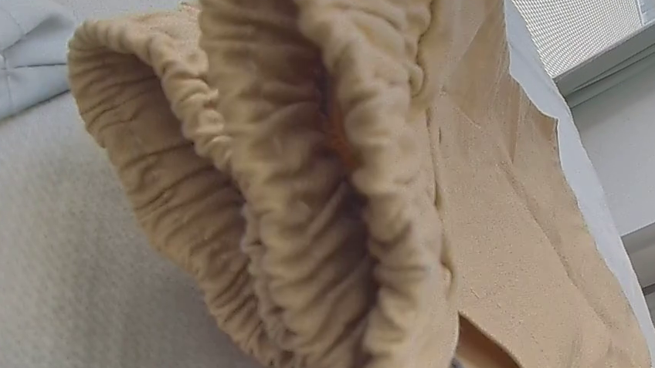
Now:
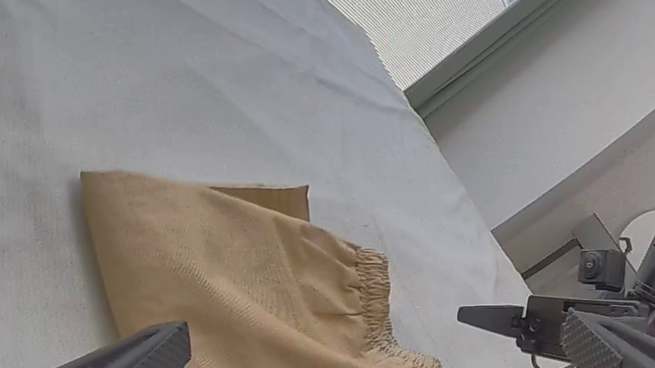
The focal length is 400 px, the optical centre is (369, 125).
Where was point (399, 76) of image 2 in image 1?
[531, 77]
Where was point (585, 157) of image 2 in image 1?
out of view
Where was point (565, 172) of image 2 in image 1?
out of view
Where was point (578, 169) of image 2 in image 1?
out of view
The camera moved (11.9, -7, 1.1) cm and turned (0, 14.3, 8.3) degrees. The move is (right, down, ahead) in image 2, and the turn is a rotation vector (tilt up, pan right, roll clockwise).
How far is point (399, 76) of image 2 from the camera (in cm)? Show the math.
In image 1: (531, 77)
Lens distortion: too large to triangulate
Depth by eye ≈ 211.2 cm
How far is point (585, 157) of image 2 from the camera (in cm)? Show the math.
In image 1: out of view, so can't triangulate
Depth by eye ≈ 188.6 cm
